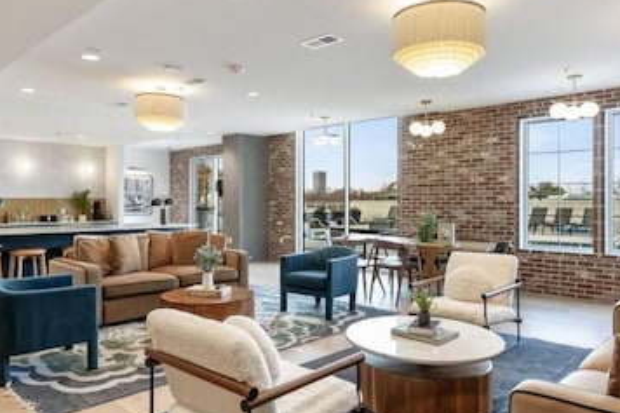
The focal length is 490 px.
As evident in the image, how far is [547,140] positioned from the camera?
286 inches

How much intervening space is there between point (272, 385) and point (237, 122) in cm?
753

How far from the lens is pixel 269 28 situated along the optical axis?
13.7 feet

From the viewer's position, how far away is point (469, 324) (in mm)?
3635

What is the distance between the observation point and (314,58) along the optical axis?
5.08 m

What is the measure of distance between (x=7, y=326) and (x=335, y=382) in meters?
2.52

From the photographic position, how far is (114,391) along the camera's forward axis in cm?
350

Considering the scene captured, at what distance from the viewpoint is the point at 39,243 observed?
7.33 meters

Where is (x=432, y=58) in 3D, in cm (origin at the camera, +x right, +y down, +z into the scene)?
(78, -94, 313)

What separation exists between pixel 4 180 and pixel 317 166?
7.00 metres

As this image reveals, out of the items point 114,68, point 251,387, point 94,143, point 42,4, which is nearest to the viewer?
point 251,387

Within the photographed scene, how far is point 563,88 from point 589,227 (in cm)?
197

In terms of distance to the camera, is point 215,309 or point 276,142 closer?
point 215,309

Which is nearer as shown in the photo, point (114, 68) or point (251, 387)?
point (251, 387)

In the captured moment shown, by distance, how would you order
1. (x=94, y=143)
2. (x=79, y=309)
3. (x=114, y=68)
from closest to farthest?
(x=79, y=309) → (x=114, y=68) → (x=94, y=143)

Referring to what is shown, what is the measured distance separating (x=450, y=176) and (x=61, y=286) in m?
5.99

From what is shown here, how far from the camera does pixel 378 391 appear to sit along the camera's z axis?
122 inches

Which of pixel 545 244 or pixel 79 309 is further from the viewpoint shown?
pixel 545 244

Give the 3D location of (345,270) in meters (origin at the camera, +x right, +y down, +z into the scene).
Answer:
(0.42, 0.75, 5.75)

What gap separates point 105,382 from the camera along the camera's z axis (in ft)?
12.0

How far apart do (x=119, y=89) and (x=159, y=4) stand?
300 centimetres

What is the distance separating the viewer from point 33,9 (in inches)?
131

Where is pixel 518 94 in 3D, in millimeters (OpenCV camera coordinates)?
(2883, -1545, 6861)
